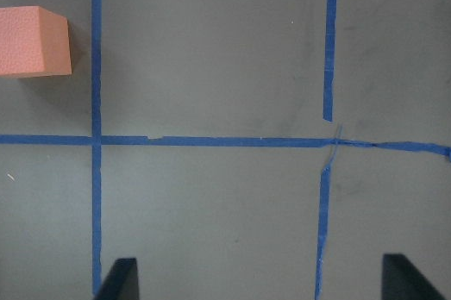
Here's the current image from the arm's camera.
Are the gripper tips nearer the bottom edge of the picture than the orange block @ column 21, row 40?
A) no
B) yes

B) yes

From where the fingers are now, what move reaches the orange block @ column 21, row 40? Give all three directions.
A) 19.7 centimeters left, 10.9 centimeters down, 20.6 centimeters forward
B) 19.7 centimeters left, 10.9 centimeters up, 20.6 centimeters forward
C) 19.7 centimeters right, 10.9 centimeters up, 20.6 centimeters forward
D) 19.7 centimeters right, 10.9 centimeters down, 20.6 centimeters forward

B) 19.7 centimeters left, 10.9 centimeters up, 20.6 centimeters forward

